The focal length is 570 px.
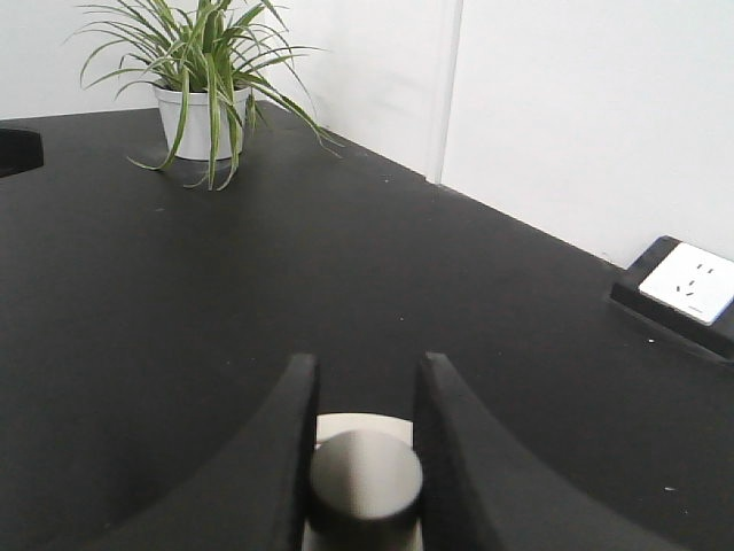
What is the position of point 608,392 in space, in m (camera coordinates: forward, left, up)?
(0.548, -0.232, -0.129)

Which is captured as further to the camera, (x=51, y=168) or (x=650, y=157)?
(x=51, y=168)

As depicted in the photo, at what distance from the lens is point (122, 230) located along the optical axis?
805 mm

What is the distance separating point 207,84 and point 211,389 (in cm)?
69.9

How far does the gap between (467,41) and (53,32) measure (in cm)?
89.3

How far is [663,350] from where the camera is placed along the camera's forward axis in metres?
0.614

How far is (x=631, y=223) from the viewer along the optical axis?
0.764 meters

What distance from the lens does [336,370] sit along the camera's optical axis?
0.556m

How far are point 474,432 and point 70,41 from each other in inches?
55.85

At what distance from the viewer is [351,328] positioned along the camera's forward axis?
2.041ft

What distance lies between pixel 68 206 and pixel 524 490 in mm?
933

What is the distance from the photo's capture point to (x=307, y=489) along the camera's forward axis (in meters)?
0.093

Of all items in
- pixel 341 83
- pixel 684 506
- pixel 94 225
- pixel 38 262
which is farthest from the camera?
pixel 341 83

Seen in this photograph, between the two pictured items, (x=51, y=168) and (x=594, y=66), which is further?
(x=51, y=168)

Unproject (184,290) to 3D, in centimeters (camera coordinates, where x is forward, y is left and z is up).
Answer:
(67.2, 22.0, -3.9)

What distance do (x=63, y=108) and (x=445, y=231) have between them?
0.962 meters

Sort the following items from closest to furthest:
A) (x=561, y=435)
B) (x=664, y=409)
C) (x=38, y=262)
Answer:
(x=561, y=435), (x=664, y=409), (x=38, y=262)

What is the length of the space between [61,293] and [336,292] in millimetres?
320

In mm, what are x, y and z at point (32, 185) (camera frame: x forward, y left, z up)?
(933, 554, 121)

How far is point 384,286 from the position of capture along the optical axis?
0.708m

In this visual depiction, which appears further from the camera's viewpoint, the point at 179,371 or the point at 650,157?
the point at 650,157

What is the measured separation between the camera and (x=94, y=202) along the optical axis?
0.886m

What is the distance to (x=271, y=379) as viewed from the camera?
1.770ft
